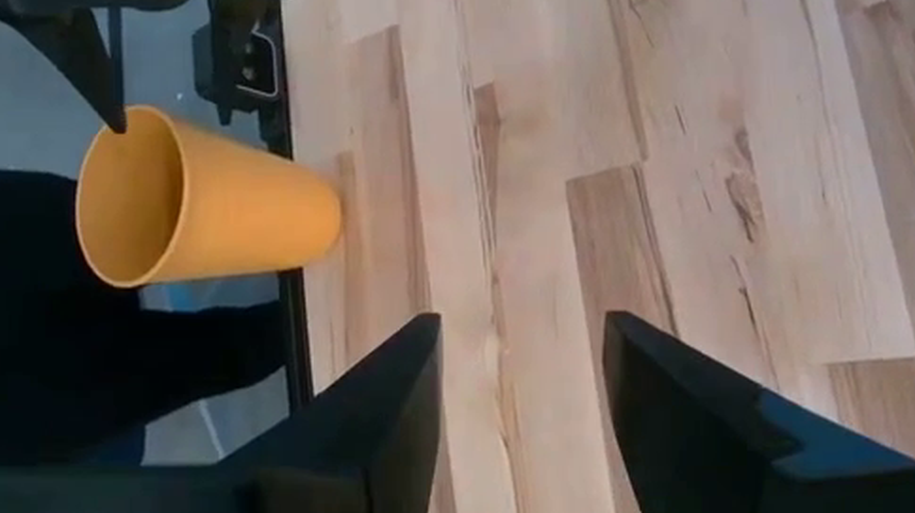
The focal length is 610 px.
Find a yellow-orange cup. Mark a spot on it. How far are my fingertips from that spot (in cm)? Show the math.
Where the fingertips would meet: at (531, 338), depth: about 10.9 cm
Yellow-orange cup: at (199, 210), depth: about 27.5 cm
Ahead = object depth - fingertip depth = 27.5 - 10.9 = 16.6 cm
Right of the fingertips: about -13.4 cm
Down from the fingertips: about -2.9 cm
Total distance = sqrt(ahead^2 + right^2 + down^2) = sqrt(16.6^2 + (-13.4)^2 + (-2.9)^2) = 21.5 cm
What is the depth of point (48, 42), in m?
0.213
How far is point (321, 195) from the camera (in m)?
0.366
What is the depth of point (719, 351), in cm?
27.6
